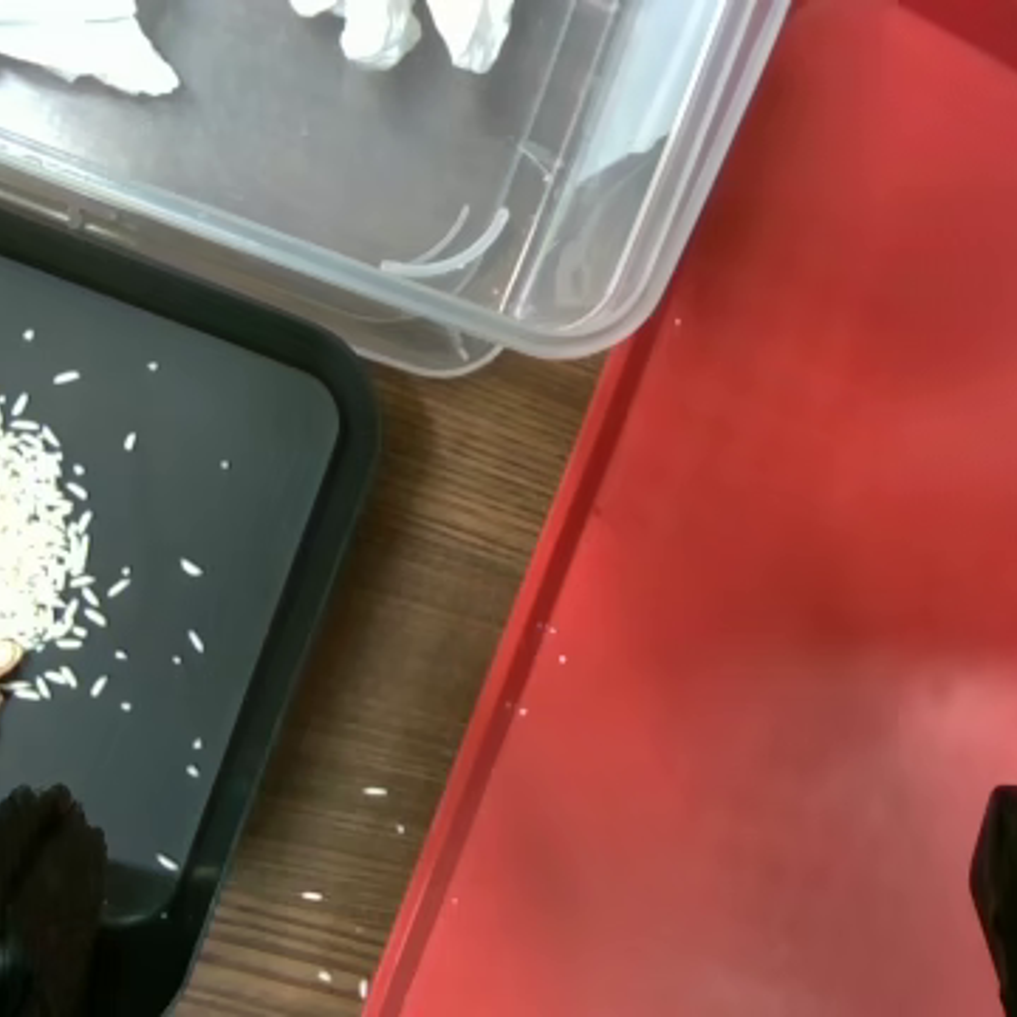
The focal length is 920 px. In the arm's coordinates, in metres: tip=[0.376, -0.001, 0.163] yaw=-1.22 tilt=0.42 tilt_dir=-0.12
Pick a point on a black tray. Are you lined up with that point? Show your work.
Black tray: pixel (258, 396)
Going straight down, the gripper lands at: (415, 578)
Offset right in the picture ≈ -0.042 m
Offset up in the picture ≈ 0.051 m
Picture right, in the arm's axes = (cos(yaw), sin(yaw)) = (cos(-1.22), sin(-1.22)) = (0.344, -0.939)
Picture up, in the arm's axes = (-sin(yaw), cos(yaw)) = (0.939, 0.344)
Move = offset right × picture right + offset up × picture up = -0.042 × (0.344, -0.939) + 0.051 × (0.939, 0.344) = (0.033, 0.057) m
Target = tip + move = (0.376, -0.001) + (0.033, 0.057) = (0.409, 0.056) m
Length of the move = √(0.033² + 0.057²) = 0.066 m
Lined up (within 0.02 m)? 0.066 ≥ 0.02, so no
